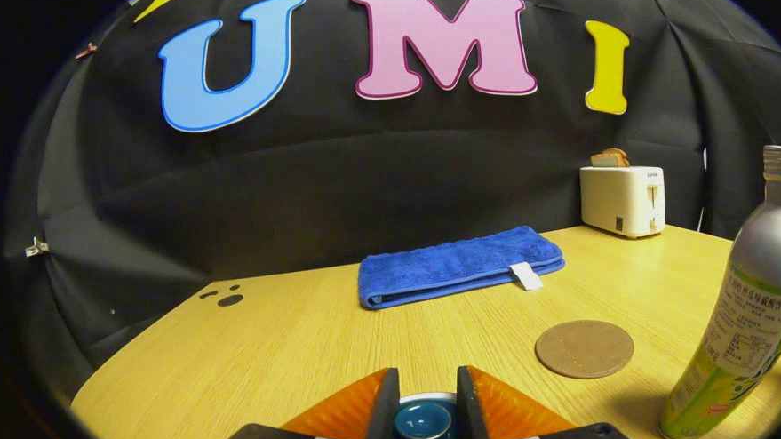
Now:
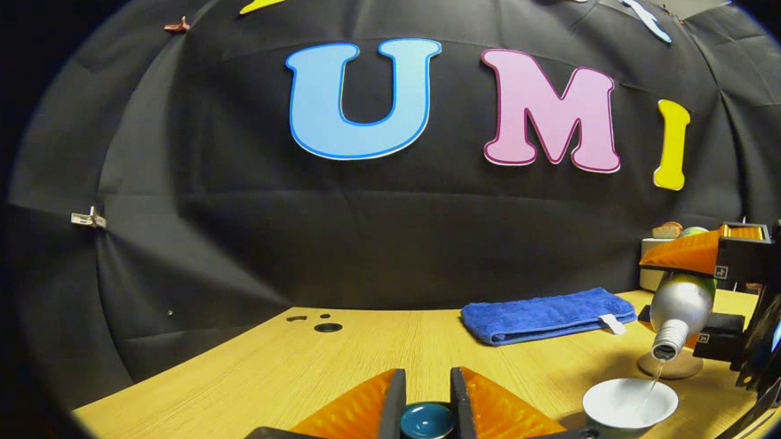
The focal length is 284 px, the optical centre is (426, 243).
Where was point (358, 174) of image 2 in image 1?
[229, 140]
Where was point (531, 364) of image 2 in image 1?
[409, 333]
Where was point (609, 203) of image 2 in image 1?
[530, 128]
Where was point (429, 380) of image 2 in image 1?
[287, 356]
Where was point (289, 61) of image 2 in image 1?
[161, 52]
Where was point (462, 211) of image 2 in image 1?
[341, 159]
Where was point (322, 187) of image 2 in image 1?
[201, 162]
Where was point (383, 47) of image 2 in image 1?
[245, 13]
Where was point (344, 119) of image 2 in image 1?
[208, 91]
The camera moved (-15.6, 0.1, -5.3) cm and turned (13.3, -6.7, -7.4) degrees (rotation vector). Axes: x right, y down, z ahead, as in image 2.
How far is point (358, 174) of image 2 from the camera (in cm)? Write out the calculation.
Same point in image 1: (229, 140)
Lens distortion: too large to triangulate
Depth by eye ≈ 54.7 cm
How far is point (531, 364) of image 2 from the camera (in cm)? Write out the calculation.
Same point in image 1: (409, 333)
Lens distortion: too large to triangulate
Depth by eye ≈ 33.8 cm
